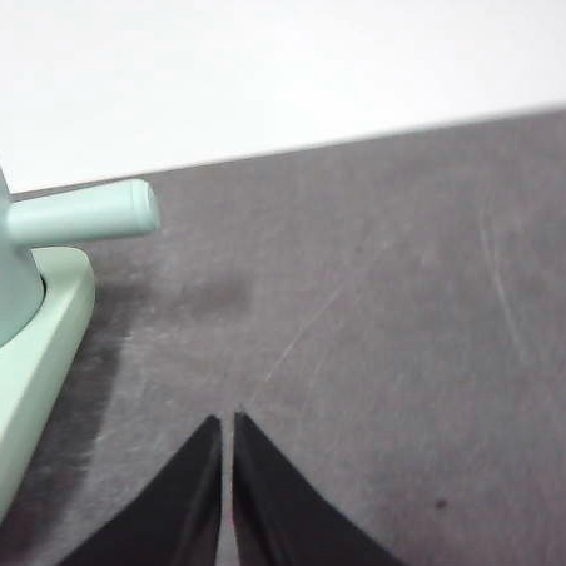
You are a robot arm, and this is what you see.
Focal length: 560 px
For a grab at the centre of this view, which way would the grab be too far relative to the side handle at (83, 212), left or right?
right
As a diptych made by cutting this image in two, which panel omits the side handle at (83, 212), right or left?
right
